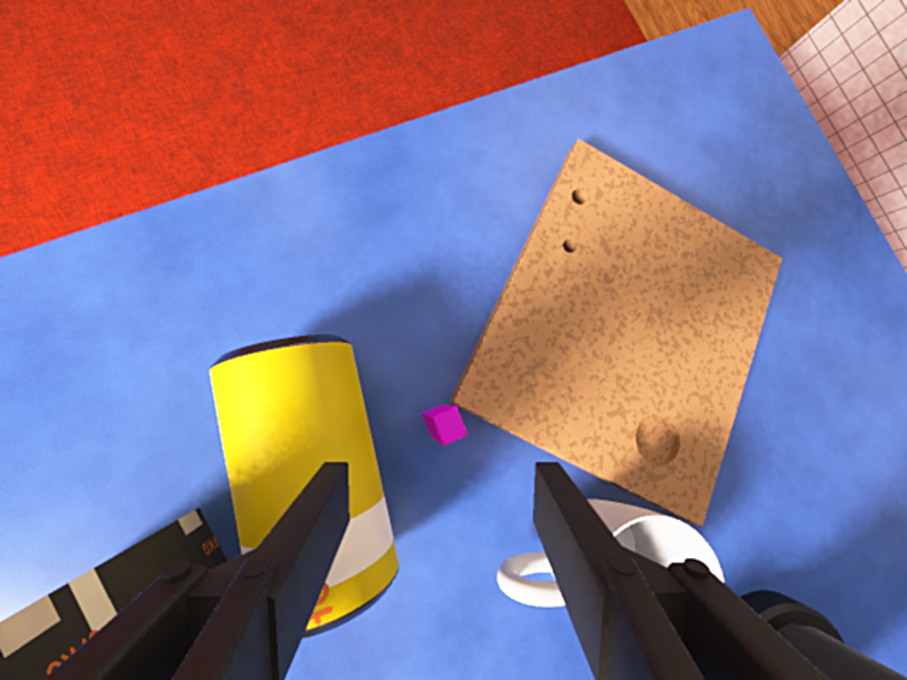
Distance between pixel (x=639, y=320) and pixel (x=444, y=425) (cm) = 15.5
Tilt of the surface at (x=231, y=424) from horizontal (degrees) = 41
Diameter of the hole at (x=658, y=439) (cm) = 3.2
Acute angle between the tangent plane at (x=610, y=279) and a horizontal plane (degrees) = 0
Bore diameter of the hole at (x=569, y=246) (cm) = 1.0
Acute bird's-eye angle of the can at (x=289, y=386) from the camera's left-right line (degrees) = 76
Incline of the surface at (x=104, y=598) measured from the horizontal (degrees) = 90
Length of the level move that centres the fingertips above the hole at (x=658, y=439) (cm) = 15.2
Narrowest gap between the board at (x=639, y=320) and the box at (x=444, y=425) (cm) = 0.5
